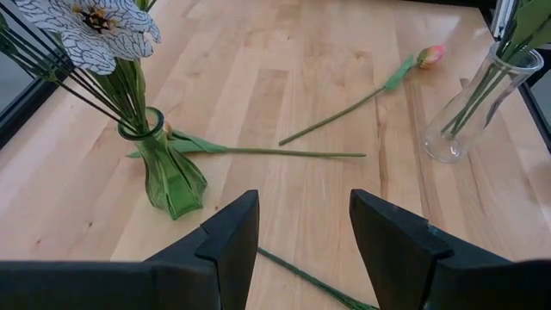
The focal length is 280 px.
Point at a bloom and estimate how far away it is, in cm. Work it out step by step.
Pixel: (431, 54)
Edges: (419, 67), (441, 45)
Span in the image = √((441 - 419)² + (67 - 45)²) = 31 px
Physical span ≈ 4.9 cm
Depth = focal length · physical span / span in the image = 280 · 4.9 / 31 = 44.3 cm
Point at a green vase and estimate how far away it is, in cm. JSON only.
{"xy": [175, 179], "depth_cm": 28.0}
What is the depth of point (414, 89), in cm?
44.8
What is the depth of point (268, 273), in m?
0.280
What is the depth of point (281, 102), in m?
0.421
